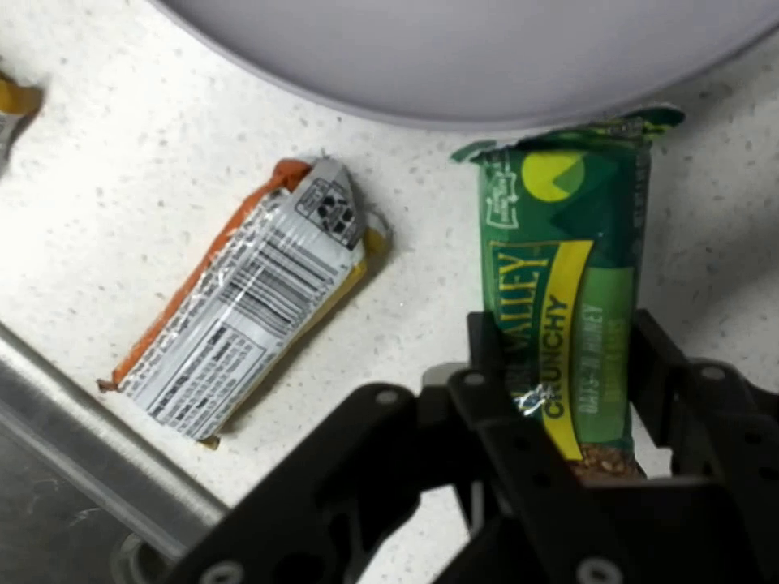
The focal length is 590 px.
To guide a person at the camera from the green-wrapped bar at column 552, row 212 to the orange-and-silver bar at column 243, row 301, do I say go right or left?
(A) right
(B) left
B
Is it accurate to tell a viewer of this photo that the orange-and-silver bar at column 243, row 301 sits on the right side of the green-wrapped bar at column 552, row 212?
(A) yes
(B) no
B
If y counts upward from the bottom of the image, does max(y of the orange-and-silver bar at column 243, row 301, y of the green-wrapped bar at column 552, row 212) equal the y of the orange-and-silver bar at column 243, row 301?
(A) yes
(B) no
B
